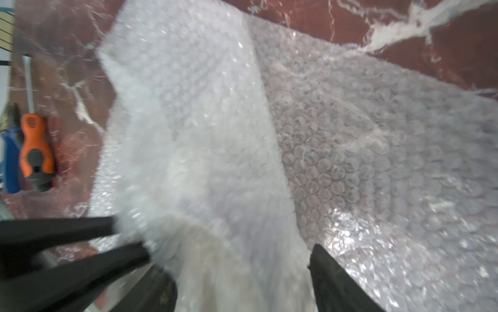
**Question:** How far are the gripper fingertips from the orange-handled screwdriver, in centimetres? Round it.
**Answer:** 35 cm away.

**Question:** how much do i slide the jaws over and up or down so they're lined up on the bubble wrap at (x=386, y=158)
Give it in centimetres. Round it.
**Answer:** 10 cm right and 3 cm up should do it.

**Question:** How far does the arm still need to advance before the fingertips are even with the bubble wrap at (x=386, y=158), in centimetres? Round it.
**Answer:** Approximately 5 cm.

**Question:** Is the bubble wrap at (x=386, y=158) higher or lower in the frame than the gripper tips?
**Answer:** In the frame, the bubble wrap at (x=386, y=158) appears higher than the gripper tips.

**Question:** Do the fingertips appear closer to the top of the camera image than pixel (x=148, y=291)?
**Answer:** Yes.

